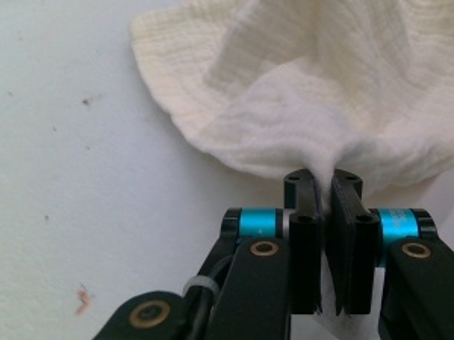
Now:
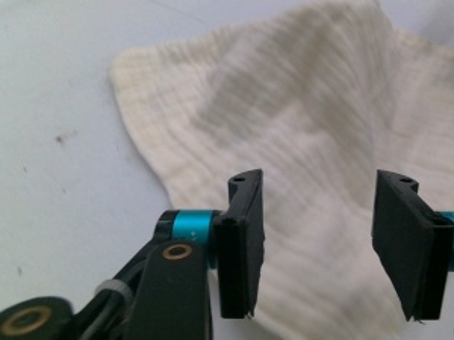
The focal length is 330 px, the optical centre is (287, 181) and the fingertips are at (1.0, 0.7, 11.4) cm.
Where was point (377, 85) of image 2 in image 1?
[389, 29]
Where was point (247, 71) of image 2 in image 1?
[254, 24]
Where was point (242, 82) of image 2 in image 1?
[250, 36]
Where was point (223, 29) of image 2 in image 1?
out of view
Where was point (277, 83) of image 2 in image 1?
[286, 34]
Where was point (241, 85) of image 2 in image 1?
[249, 39]
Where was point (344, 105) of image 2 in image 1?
[345, 50]
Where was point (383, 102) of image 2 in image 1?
[397, 47]
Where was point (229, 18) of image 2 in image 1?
out of view
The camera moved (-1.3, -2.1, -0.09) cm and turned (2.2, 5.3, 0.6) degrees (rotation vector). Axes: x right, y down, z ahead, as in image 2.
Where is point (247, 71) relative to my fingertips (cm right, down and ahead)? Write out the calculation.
In image 1: (254, 24)
Lens distortion: small
Without the rotation = (254, 24) rotated by (-2.2, -5.3, -0.6) degrees = (222, 38)
Disparity in y = 38 - 71 = -33 px
Pixels from centre = 38 - 181 = -143 px
Depth = (focal length · move down - pixels from centre · move ahead) / disparity = (330 · (-2.1) - (-143) · (-0.09)) / (-33) = (-693 - 12.87) / (-33) = -705.87 / (-33) = 21.4 cm
Right of the camera = (x - centre x) · depth / focal length = (247 - 287) · 21.4 / 330 = -2.6 cm
Down from the camera = (y - centre y) · depth / focal length = (71 - 181) · 21.4 / 330 = -7.1 cm
From the fingertips = (right, down, depth) - fingertips = (-2.6, -7.1, 21.4) - (1.0, 0.7, 11.4) = (-3.6, -7.8, 10.0) cm
Between the fingers? no
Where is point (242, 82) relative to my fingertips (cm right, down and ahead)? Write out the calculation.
In image 1: (250, 36)
Lens distortion: small
Without the rotation = (250, 36) rotated by (-2.2, -5.3, -0.6) degrees = (218, 49)
Disparity in y = 49 - 82 = -33 px
Pixels from centre = 49 - 181 = -132 px
Depth = (focal length · move down - pixels from centre · move ahead) / disparity = (330 · (-2.1) - (-132) · (-0.09)) / (-33) = (-693 - 11.88) / (-33) = -704.88 / (-33) = 21.4 cm
Right of the camera = (x - centre x) · depth / focal length = (242 - 287) · 21.4 / 330 = -2.9 cm
Down from the camera = (y - centre y) · depth / focal length = (82 - 181) · 21.4 / 330 = -6.4 cm
From the fingertips = (right, down, depth) - fingertips = (-2.9, -6.4, 21.4) - (1.0, 0.7, 11.4) = (-3.9, -7.1, 10.0) cm
Between the fingers? no
